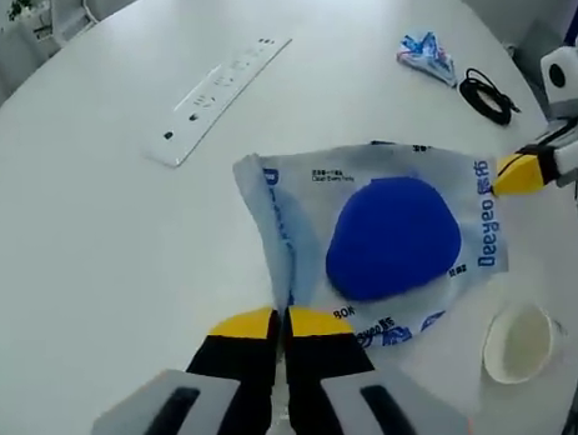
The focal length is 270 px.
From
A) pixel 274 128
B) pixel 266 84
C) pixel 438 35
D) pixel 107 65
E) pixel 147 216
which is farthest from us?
pixel 438 35

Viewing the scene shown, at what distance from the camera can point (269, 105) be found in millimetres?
272

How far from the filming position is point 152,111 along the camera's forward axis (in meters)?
0.263

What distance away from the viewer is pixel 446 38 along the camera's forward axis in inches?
17.40

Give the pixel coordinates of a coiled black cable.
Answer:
(486, 95)

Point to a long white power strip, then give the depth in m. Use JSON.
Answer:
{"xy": [217, 95], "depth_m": 0.277}

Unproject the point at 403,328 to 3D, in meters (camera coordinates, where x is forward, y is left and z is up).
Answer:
(0.154, -0.077, -0.076)

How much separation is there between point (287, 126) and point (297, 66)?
4.78 inches

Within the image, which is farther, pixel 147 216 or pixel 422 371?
pixel 147 216

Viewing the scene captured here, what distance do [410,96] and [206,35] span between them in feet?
1.128

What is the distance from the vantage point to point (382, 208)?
0.165 m

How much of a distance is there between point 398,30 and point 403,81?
9.04 inches

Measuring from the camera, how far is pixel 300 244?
0.141 m

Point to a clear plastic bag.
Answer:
[306,213]

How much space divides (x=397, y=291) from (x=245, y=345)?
11.6 cm

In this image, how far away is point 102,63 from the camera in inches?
12.80

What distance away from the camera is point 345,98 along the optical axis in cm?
28.6

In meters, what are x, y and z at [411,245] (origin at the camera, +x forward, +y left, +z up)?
(0.161, -0.081, -0.020)

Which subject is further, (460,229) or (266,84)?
(266,84)

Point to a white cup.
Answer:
(519, 343)

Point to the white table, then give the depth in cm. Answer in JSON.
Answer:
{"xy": [61, 220], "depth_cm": 19.4}

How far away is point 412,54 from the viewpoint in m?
0.324
